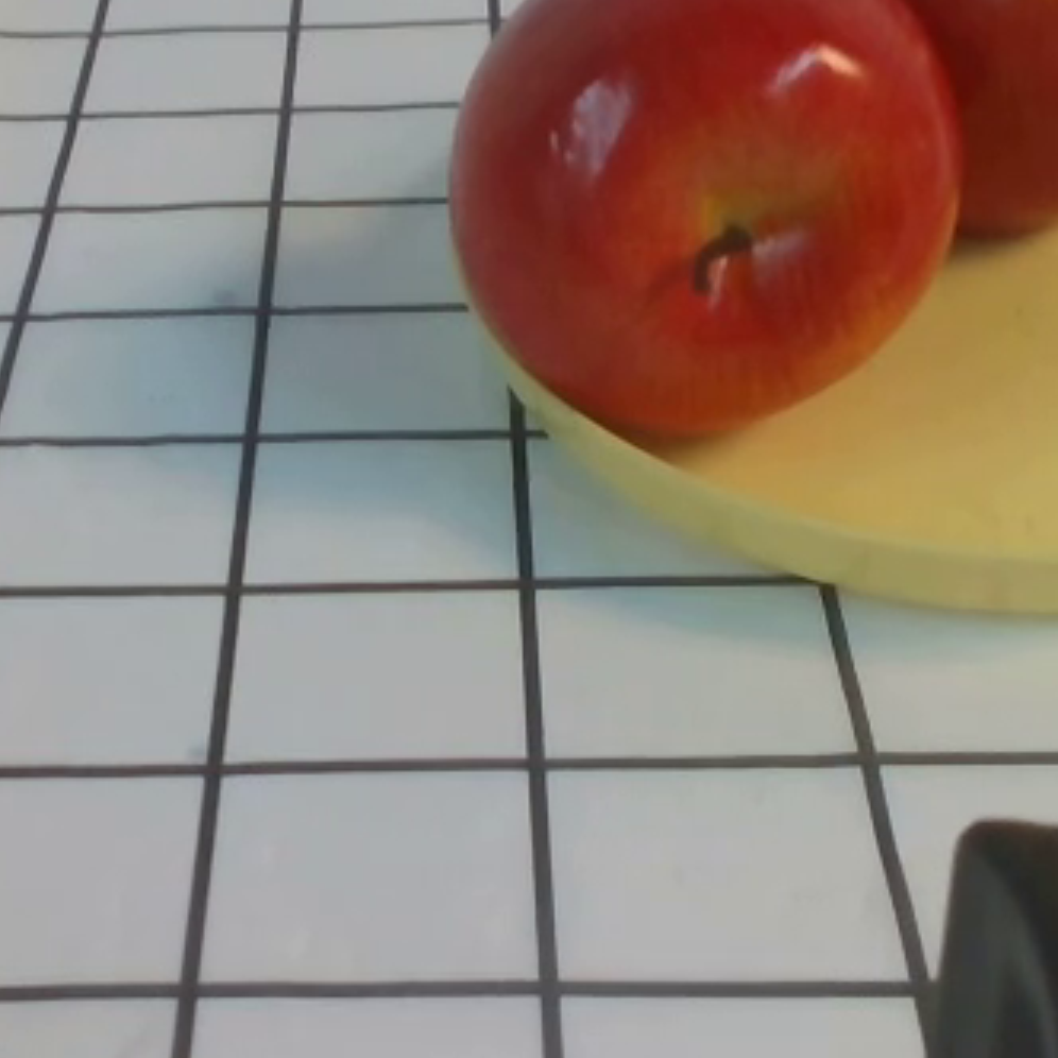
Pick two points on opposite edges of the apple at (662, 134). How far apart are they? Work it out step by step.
True size ≈ 7.8 cm
Edges: (528, 0), (875, 347)
Apparent size = √((875 − 528)² + (347 − 0)²) = 491 px
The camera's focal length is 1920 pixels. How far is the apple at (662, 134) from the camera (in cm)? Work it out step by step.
Depth = focal length × true size / apparent size = 1920 × 7.8 / 491 = 30.5 cm
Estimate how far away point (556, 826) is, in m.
0.28
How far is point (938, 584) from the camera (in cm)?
29.6
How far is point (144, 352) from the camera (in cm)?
37.1
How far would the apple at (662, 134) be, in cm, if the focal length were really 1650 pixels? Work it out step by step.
Depth = focal length × true size / apparent size = 1650 × 7.8 / 491 = 26.2 cm
